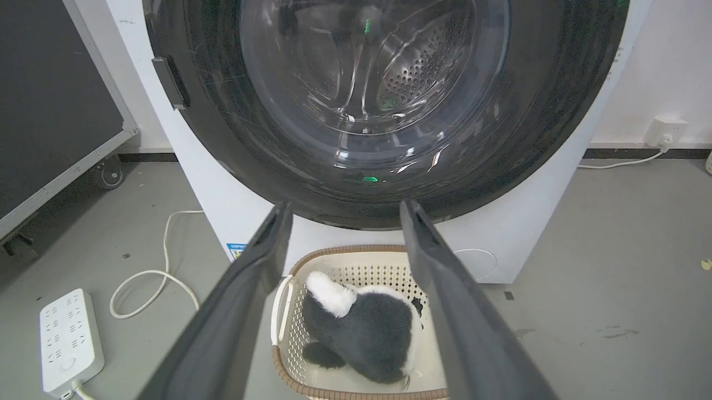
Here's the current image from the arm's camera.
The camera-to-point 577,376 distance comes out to 447 mm.
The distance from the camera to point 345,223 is 415 mm.
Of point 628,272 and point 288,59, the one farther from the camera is point 628,272.
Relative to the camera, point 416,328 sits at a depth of 428 mm.
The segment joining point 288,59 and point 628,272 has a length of 834 mm.
